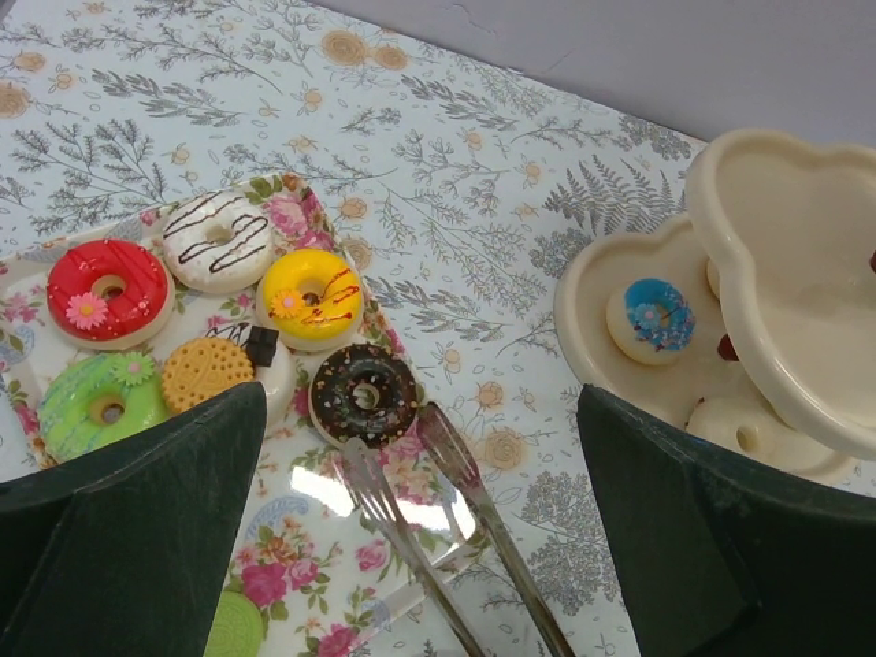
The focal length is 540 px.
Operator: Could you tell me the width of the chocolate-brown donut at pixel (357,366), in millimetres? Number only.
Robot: 65
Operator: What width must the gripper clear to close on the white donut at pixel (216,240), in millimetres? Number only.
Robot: 65
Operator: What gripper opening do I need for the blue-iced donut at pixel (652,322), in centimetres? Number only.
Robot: 6.5
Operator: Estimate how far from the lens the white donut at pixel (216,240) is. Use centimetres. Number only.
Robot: 34.4
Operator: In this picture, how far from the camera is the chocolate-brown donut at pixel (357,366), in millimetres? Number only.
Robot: 333
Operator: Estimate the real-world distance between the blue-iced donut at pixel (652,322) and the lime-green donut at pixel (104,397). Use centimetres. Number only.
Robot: 36.1
